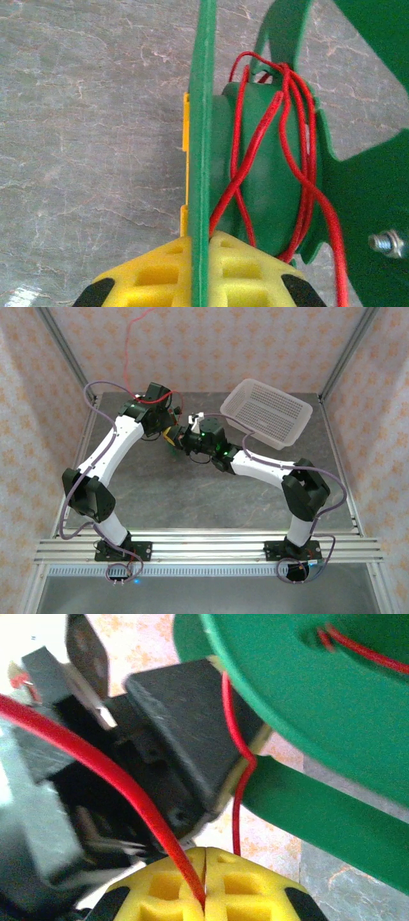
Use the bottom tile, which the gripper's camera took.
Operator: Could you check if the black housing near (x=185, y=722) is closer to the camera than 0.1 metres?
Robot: Yes
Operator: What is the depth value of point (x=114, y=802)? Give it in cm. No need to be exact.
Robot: Around 8 centimetres
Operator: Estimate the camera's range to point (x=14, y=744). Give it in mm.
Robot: Around 63 millimetres
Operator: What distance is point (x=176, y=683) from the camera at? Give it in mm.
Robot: Around 94 millimetres
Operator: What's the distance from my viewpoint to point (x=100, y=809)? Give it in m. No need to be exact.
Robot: Around 0.08 metres
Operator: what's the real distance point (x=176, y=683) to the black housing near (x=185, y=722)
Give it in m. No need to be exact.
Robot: Around 0.02 metres
